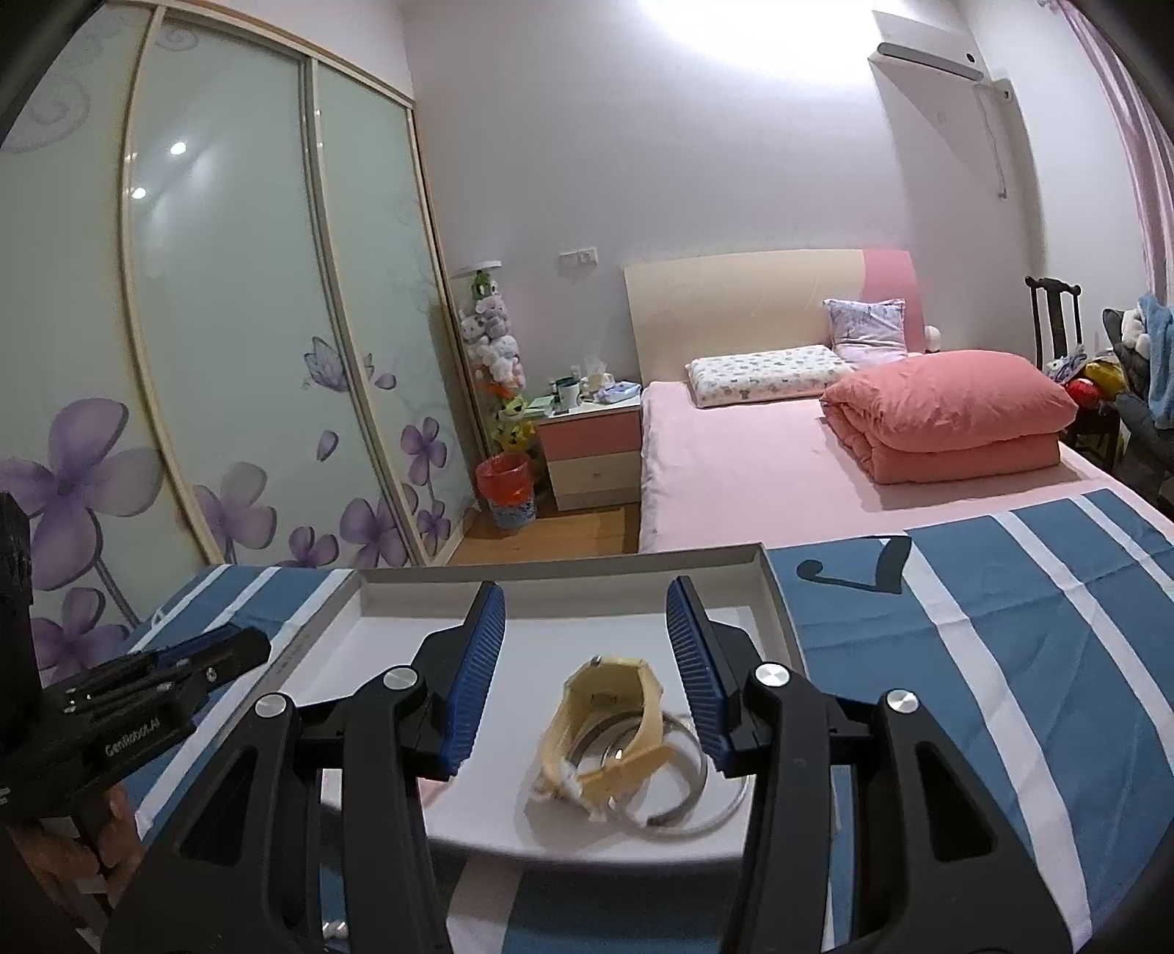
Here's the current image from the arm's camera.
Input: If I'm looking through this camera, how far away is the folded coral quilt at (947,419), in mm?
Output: 788 millimeters
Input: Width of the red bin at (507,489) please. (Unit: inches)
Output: 9.2 inches
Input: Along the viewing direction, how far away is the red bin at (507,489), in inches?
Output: 75.7 inches
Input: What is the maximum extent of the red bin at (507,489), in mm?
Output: 362 millimeters
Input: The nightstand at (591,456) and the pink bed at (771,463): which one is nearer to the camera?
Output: the pink bed
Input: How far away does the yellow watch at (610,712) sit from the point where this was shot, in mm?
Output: 213 millimeters
